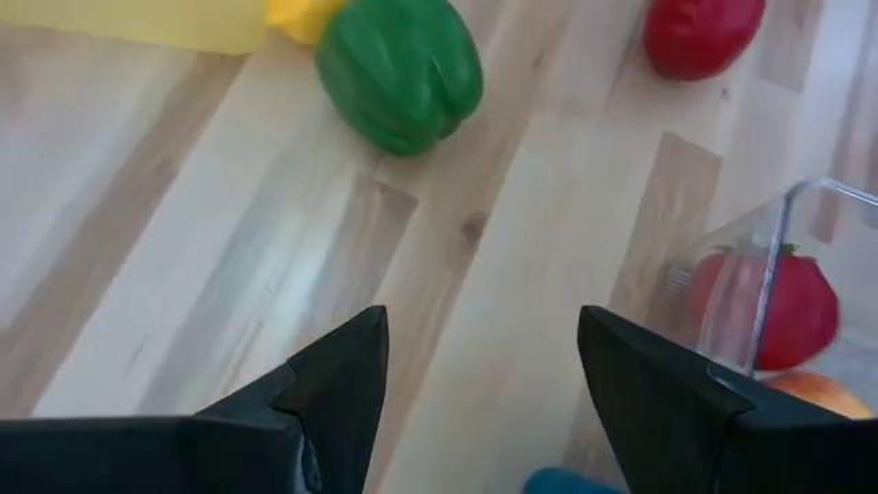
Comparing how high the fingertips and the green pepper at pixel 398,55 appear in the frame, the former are lower.
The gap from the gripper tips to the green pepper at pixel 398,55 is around 153 mm.
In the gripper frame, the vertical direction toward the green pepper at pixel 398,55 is up.
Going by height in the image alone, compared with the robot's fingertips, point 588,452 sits lower.
